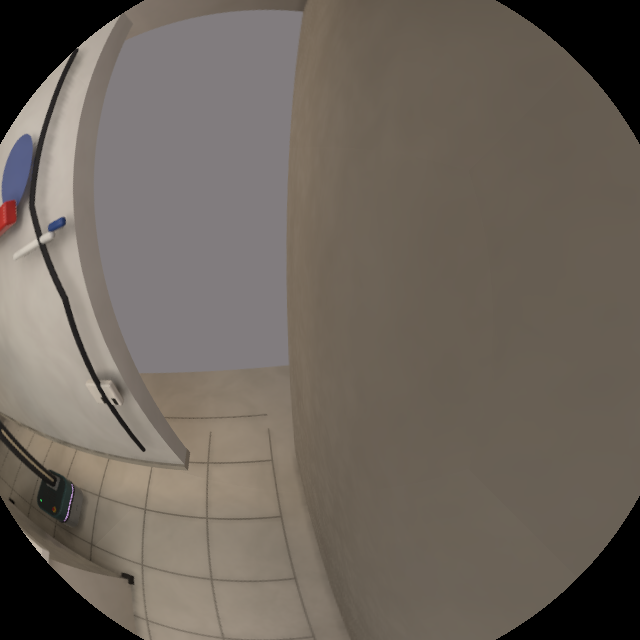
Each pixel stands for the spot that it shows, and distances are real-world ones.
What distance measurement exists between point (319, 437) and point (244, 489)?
126.2cm

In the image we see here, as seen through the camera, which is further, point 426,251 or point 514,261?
point 426,251

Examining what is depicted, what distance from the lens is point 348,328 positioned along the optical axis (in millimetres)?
217

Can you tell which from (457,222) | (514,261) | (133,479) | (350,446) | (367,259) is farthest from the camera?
(133,479)

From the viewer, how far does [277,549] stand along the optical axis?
0.774 m

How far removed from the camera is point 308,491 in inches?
32.92

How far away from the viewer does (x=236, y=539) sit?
789 mm

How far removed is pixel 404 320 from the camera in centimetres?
12.3

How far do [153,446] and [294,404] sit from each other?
752mm

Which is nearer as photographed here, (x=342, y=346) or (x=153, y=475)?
(x=342, y=346)

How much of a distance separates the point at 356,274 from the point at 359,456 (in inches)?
7.36

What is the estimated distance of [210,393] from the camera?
188.6 centimetres

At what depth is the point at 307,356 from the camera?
47.7 cm

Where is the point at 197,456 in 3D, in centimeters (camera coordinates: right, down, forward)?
(-94.3, 105.1, 128.2)

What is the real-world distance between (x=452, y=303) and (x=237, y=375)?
2.343 meters

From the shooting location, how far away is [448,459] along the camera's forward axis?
8.2 centimetres

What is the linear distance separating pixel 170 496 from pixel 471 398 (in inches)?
72.75

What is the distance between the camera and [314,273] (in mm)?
348

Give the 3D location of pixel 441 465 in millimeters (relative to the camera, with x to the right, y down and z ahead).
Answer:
(64, 77, 86)

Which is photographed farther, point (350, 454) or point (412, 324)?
point (350, 454)

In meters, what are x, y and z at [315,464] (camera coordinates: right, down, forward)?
(-0.012, 0.397, 0.515)

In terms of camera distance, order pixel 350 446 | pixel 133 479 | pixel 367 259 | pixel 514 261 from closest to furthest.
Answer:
pixel 514 261 → pixel 367 259 → pixel 350 446 → pixel 133 479

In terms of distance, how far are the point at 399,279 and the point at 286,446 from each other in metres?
1.718
